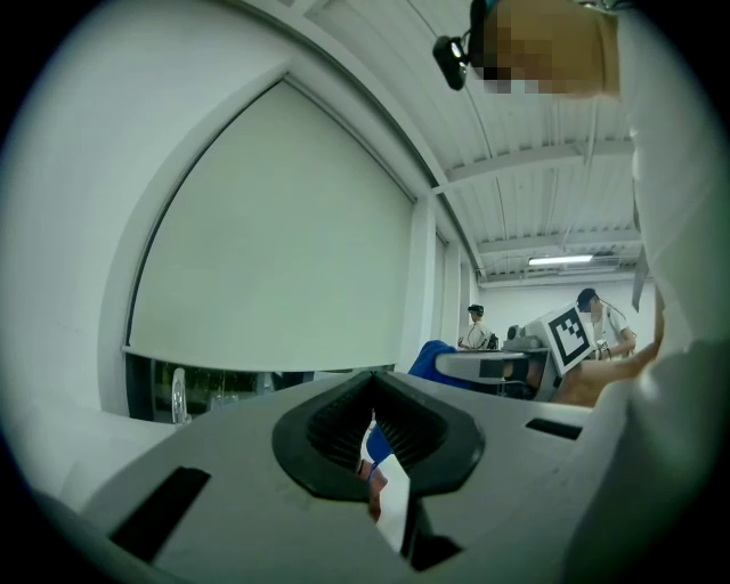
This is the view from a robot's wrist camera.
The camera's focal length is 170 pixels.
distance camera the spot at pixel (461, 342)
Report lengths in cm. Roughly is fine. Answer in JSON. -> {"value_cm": 222}
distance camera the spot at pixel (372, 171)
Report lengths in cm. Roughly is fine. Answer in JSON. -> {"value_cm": 118}
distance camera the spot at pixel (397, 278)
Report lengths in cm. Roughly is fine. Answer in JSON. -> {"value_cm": 137}
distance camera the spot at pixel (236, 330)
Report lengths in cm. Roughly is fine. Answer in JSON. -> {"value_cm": 54}
